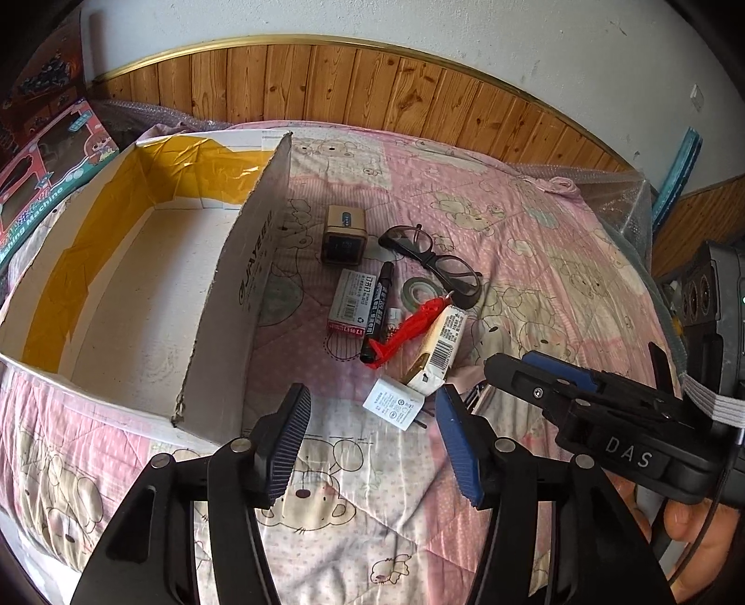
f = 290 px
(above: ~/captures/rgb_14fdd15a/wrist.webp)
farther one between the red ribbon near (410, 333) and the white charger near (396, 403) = the red ribbon
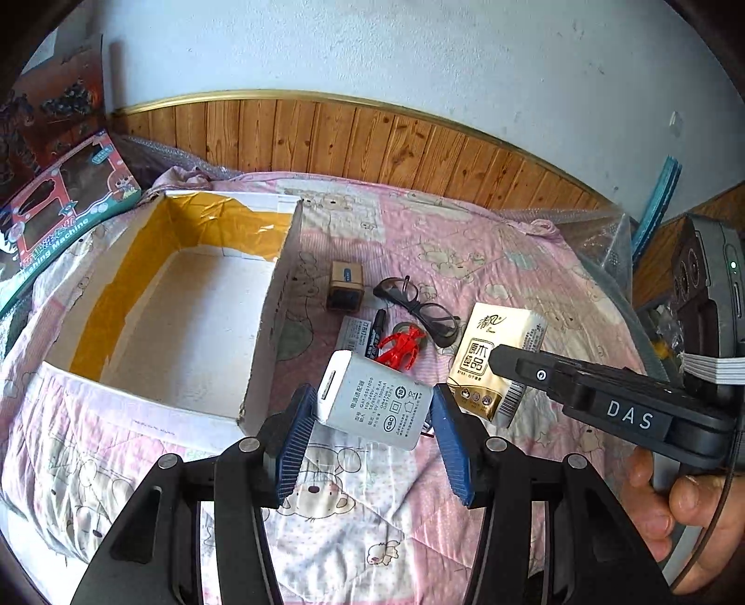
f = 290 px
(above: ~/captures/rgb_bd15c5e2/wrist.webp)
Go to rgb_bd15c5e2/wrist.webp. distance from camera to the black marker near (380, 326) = 39 cm
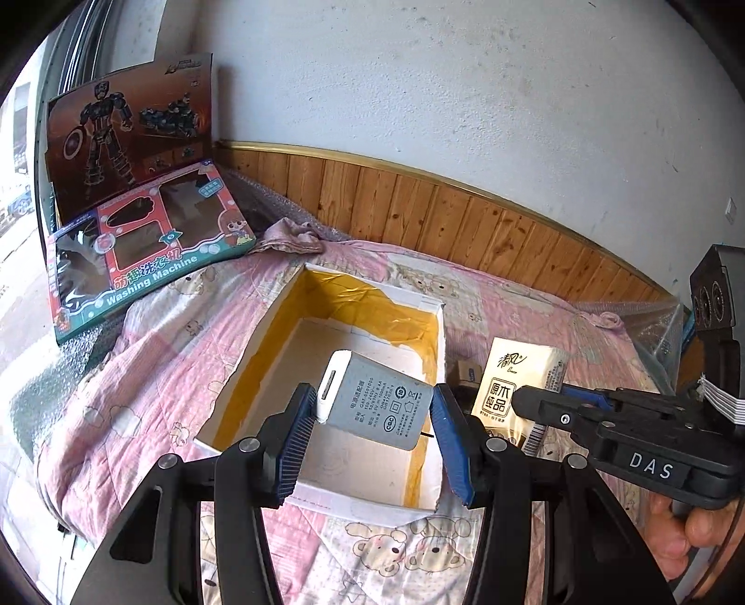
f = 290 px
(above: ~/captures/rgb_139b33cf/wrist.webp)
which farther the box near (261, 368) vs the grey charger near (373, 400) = the box
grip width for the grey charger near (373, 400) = 3 cm
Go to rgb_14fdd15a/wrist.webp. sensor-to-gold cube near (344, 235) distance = 29 cm
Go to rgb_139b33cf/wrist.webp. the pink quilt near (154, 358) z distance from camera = 36 cm
